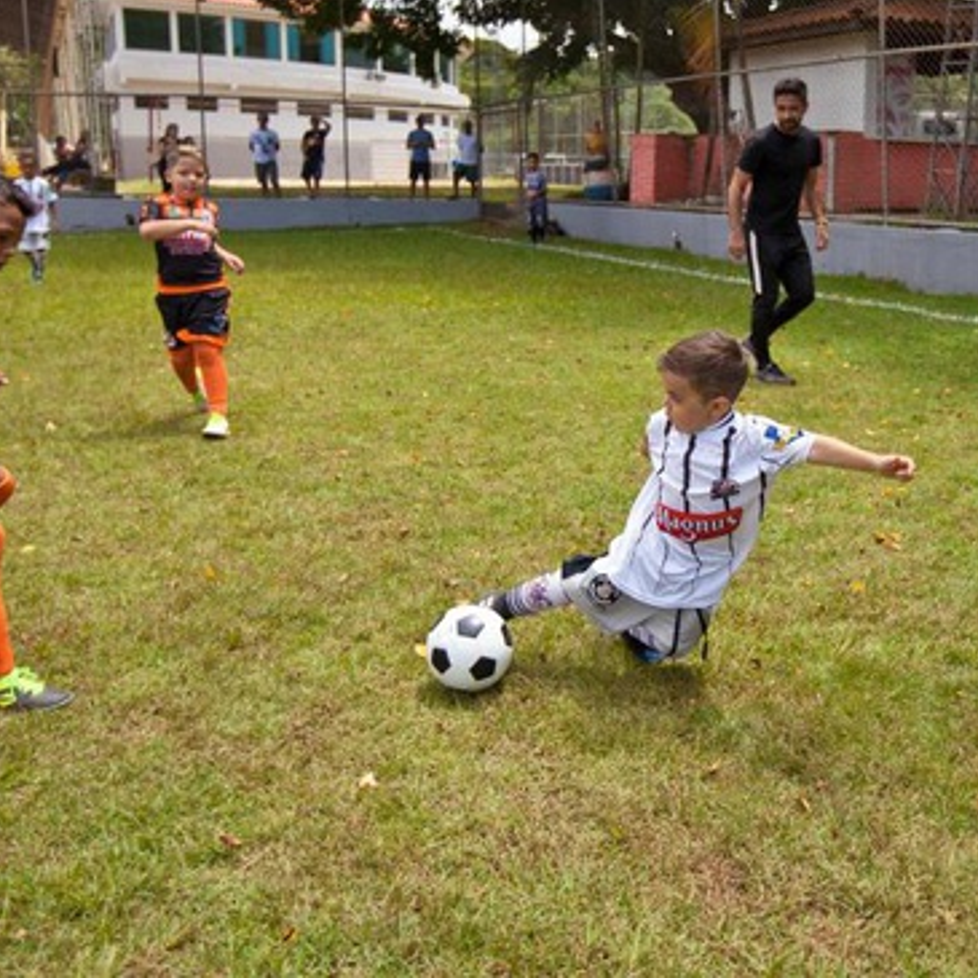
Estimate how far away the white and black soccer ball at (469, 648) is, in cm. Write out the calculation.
Edge pixels: (469, 603), (469, 693)
True span ≈ 28.3 cm
Apparent span = 693 - 603 = 90 px
Focal length ≈ 1180 px
Depth = focal length * true span / apparent span = 1180 * 28.3 / 90 = 371.0 cm
